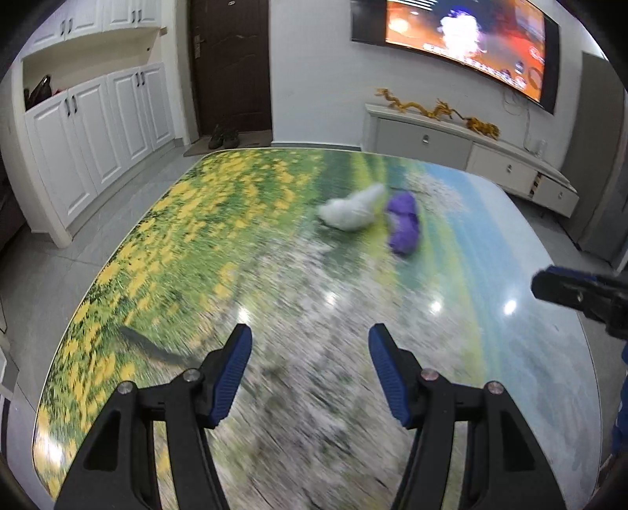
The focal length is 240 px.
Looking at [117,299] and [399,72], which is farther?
[399,72]

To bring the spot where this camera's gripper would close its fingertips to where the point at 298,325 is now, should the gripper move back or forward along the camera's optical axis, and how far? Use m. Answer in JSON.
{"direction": "forward", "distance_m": 0.036}

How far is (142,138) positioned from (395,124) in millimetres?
1916

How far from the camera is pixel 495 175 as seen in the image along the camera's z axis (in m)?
1.108

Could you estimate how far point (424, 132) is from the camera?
3.434 ft

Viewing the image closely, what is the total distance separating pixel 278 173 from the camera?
1.077 feet

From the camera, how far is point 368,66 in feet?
3.406

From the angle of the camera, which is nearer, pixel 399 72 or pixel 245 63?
pixel 399 72

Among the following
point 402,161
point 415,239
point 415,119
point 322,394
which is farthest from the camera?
point 415,119

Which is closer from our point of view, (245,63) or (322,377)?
(322,377)

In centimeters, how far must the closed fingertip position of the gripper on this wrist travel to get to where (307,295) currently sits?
5.6

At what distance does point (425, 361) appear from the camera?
5.68 inches

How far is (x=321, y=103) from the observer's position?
1275 mm

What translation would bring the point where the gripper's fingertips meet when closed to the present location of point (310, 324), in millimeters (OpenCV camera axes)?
(0, 8, 37)

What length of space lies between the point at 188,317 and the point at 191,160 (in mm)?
1880

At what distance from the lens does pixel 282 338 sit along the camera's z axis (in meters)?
0.159

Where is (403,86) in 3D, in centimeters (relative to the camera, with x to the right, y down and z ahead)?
(56.2, -107.5, 108.7)

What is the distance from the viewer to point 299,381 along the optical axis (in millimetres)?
138

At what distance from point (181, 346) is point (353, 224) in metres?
0.183

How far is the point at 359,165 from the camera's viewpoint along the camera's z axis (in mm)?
353

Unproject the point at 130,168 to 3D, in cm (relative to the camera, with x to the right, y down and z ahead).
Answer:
(-144.0, -76.4, 140.8)

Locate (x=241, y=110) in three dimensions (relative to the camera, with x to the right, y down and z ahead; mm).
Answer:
(-645, -1419, 1842)

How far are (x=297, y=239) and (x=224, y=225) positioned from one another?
84mm

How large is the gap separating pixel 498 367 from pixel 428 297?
0.288 feet

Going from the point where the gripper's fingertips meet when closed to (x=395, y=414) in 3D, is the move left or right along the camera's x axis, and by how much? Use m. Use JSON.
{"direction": "right", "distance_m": 0.030}

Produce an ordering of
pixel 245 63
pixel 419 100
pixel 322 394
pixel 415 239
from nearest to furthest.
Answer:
pixel 322 394 < pixel 415 239 < pixel 419 100 < pixel 245 63

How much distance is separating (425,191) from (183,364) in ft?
1.138
